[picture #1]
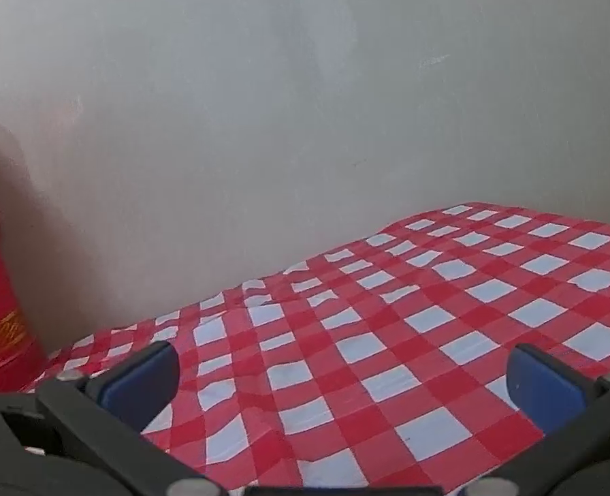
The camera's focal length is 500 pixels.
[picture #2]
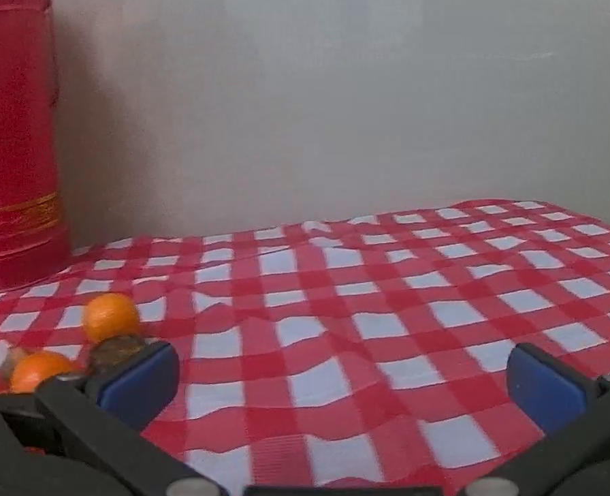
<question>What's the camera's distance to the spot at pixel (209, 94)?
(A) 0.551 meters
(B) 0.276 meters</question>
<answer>(A) 0.551 meters</answer>
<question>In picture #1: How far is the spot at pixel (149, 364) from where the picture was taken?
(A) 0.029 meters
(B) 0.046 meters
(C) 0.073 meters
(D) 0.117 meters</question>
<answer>(D) 0.117 meters</answer>
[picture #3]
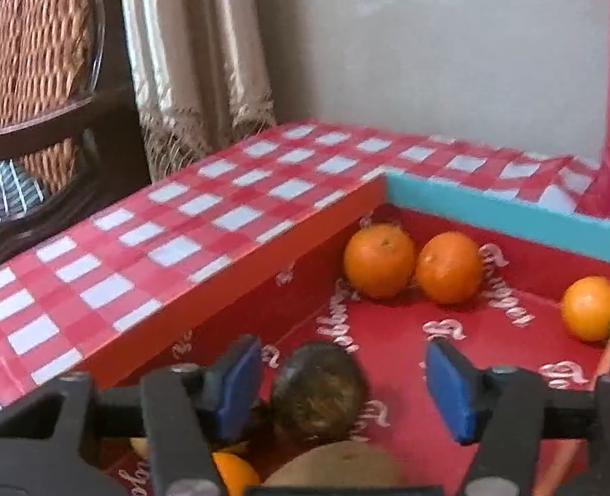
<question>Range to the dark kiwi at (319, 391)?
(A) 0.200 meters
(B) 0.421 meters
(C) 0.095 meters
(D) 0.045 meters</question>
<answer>(A) 0.200 meters</answer>
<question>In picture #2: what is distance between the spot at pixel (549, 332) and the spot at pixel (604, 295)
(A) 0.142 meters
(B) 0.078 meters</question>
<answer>(B) 0.078 meters</answer>
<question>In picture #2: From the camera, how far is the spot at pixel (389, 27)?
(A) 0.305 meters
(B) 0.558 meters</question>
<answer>(B) 0.558 meters</answer>
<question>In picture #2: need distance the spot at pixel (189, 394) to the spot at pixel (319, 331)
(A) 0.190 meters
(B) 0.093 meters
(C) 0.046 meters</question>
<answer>(B) 0.093 meters</answer>
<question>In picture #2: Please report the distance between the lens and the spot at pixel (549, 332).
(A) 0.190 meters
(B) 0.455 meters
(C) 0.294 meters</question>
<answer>(C) 0.294 meters</answer>
